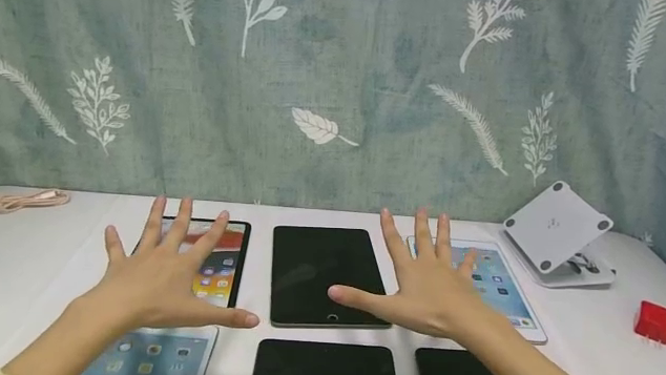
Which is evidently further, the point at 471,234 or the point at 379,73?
the point at 471,234

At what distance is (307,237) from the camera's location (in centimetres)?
82.9

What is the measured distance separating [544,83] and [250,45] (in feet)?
1.353

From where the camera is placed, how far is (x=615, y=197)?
0.796 m

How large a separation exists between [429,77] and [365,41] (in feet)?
0.344

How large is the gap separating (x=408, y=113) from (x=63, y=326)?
50.1 centimetres

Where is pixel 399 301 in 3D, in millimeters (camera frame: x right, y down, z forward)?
(55, 104, 445)

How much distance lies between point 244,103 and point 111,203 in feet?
0.804

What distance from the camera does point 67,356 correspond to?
1.192 ft

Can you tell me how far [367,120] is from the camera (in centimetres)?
72.4

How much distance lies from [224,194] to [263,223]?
0.094 m

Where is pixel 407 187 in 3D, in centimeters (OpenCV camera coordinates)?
(11.3, 0.0, 78.9)

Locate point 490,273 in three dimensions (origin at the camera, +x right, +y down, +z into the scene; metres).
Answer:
(0.204, 0.122, 0.687)

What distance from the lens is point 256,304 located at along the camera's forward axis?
1.932 feet

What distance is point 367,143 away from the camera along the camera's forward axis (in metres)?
0.743

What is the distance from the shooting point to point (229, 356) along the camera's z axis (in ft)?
1.697

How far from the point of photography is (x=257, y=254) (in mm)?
674

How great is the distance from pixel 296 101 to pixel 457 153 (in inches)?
9.96

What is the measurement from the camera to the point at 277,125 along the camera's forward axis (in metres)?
0.713
